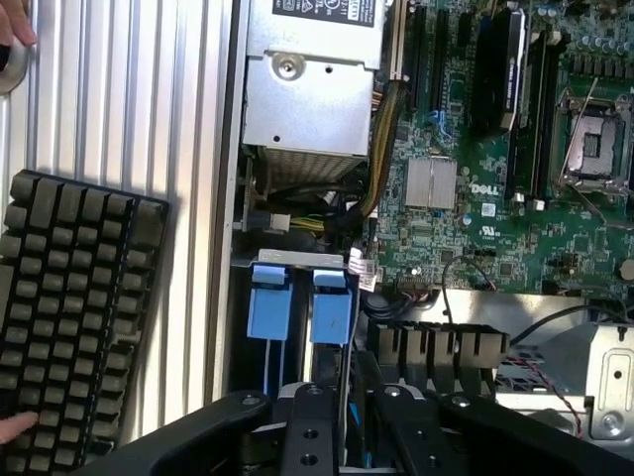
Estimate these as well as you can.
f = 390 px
(1) Estimate the distance from the camera to the disk at (x=332, y=308).
A. 4.0 inches B. 0.9 inches C. 1.9 inches D. 8.2 inches
Solution: D
(2) Could you estimate how far the black keyboard at (x=74, y=306) is from the camera?
A. 12.5 inches B. 33.0 inches C. 7.7 inches D. 20.3 inches
Solution: A
(3) Which is farther from the spot the photo was taken from, the spot at pixel (x=103, y=379) or the spot at pixel (x=593, y=223)?
A. the spot at pixel (x=103, y=379) B. the spot at pixel (x=593, y=223)
Solution: B
(4) Of the spot at pixel (x=240, y=182) and the spot at pixel (x=109, y=109), which sits deeper in the scene?
A. the spot at pixel (x=109, y=109) B. the spot at pixel (x=240, y=182)
Solution: A
(5) Would you say the spot at pixel (x=105, y=448) sits under 8 inches away from the camera?
A. No B. Yes
Solution: A
(6) How far does the camera sit from the spot at pixel (x=463, y=129)?
A. 27.4 inches B. 13.9 inches C. 53.9 inches
Solution: B
(7) What's the length of the vector from the black keyboard at (x=74, y=306) to the spot at pixel (x=103, y=379)?
A. 2.5 inches B. 1.6 inches
Solution: A
